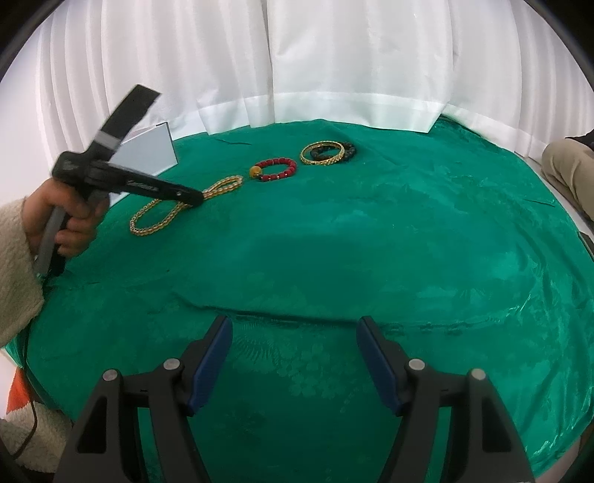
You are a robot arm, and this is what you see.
<question>Would you say the spot at pixel (237, 198) is behind the spot at pixel (398, 135), depth-wise, from the camera's view? (Y/N)</question>
<answer>N</answer>
<question>Estimate the camera's range to the spot at pixel (339, 235). (in centimetres)</question>
<answer>18.5 cm</answer>
<question>Is the spot at pixel (348, 167) less than 20 cm out from the lens? (Y/N)</question>
<answer>N</answer>
<question>Tell me the distance between the camera and the spot at pixel (253, 386). (in centimetres)</question>
<answer>10.4 cm</answer>
